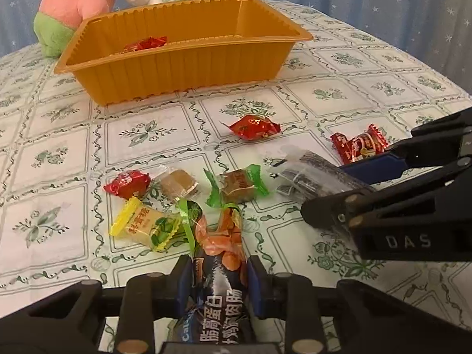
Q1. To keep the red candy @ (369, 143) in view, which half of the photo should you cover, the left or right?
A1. left

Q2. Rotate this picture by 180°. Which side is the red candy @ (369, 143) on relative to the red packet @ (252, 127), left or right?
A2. left

